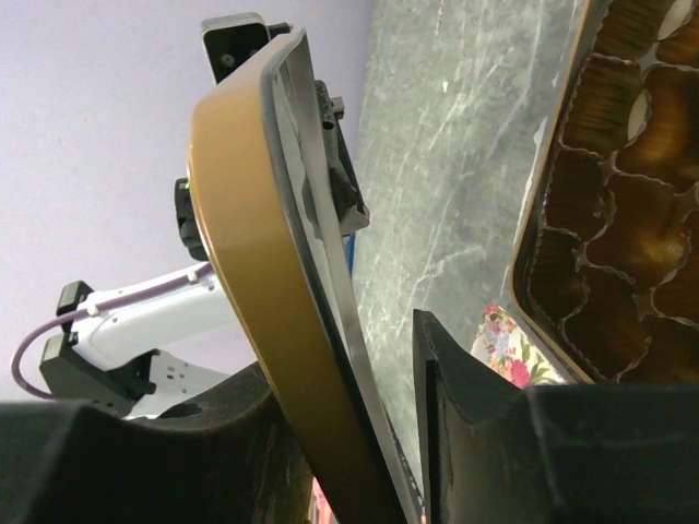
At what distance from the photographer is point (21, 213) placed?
77.4cm

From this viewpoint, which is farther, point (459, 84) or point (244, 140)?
point (459, 84)

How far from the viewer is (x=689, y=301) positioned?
6.39 inches

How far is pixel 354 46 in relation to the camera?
2.485 feet

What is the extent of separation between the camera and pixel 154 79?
728 millimetres

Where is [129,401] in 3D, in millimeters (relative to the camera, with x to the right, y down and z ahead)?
(-217, 139, 492)

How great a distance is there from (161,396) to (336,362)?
20.07 inches

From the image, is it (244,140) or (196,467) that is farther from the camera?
(244,140)

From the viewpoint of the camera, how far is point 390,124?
0.645 metres

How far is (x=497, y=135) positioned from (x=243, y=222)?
0.355 meters

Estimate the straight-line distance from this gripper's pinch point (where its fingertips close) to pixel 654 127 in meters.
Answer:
0.141

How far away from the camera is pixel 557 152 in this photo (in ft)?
0.746

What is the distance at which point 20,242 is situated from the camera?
2.599ft

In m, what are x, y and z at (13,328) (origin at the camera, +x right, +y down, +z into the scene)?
(-0.563, 0.111, 0.850)

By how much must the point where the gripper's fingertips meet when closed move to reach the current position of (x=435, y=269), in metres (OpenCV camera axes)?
(0.084, -0.010, 0.350)

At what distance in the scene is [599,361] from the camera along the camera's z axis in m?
0.204

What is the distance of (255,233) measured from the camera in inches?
2.69

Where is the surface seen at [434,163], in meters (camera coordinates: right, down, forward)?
(0.092, -0.106, 0.503)

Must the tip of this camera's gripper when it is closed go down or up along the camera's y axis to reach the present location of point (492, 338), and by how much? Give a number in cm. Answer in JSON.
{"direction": "down", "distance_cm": 4.6}

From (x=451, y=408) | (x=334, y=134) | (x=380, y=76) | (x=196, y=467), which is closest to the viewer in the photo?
(x=196, y=467)

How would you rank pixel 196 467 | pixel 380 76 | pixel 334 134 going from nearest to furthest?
pixel 196 467 → pixel 334 134 → pixel 380 76

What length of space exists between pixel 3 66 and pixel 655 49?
2.642ft

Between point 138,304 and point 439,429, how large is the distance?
433 mm

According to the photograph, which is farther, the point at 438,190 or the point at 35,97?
the point at 35,97

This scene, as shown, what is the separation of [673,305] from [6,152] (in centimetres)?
86.0

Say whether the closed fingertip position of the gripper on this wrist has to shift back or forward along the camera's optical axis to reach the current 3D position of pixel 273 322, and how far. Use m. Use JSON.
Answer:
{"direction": "back", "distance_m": 0.078}
